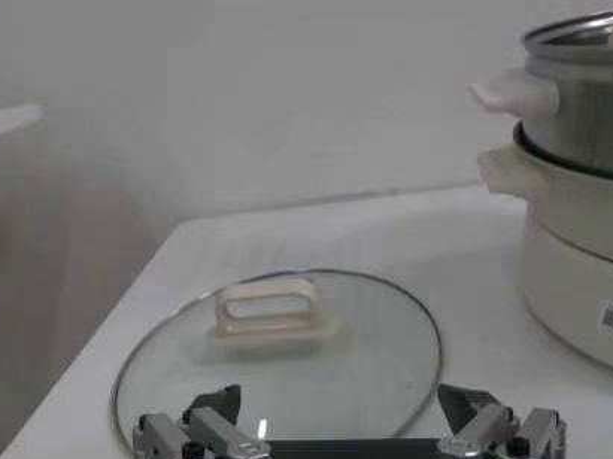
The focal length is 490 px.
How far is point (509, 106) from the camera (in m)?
0.325
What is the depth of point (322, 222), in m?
0.681
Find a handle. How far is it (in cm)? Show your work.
Pixel: (521, 94)
Endpoints: (473, 94), (558, 94)
Size in the image = 558 - 473 = 85 px
Real size: about 5.6 cm
Depth = focal length * real size / size in the image = 490 * 5.6 / 85 = 32.3 cm
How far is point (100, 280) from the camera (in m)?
0.845
